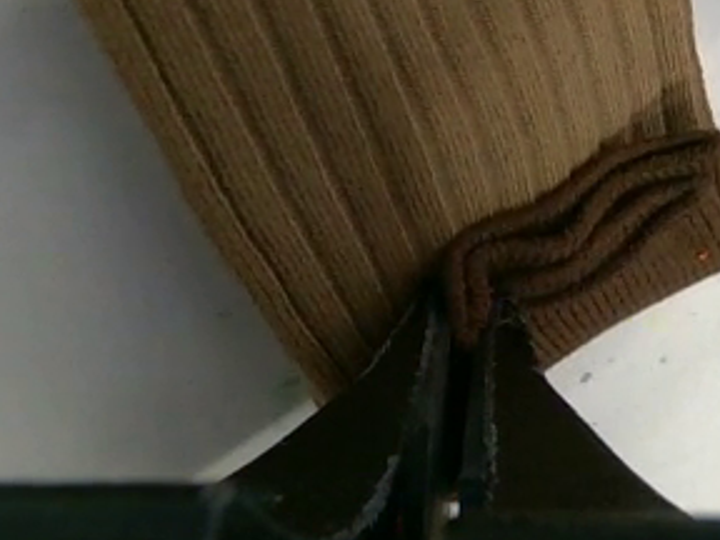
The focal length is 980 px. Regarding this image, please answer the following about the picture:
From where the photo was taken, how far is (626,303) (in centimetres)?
15.0

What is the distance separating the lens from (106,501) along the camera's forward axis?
0.119 feet

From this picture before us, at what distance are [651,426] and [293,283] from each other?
0.357 feet

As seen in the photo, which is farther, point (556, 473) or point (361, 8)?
point (361, 8)

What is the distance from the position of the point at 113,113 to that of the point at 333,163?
2.7 centimetres

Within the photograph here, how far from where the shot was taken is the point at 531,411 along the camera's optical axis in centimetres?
9.6

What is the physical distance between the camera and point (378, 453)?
88mm

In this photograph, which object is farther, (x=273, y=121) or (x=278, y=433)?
(x=278, y=433)

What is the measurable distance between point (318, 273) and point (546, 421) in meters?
0.045

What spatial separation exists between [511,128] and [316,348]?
0.040 metres

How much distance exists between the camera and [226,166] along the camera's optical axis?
0.391ft

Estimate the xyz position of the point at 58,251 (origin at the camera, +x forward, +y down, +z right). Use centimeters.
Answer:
(12.0, -0.2, -3.4)

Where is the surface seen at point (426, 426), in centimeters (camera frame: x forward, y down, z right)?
(9.4, 1.5, 0.7)

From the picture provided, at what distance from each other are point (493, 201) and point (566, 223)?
0.044 feet

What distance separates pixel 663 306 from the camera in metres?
0.188

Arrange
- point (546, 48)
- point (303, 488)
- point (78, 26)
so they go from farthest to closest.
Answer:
point (546, 48), point (78, 26), point (303, 488)

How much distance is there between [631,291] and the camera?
14.9 centimetres

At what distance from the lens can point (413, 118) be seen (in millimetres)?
127

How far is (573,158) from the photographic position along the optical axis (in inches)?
5.53

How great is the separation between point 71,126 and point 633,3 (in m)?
0.077

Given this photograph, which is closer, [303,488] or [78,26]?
[303,488]

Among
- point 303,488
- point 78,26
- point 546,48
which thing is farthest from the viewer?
point 546,48

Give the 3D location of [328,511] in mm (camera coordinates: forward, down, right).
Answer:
(73, 17, -2)
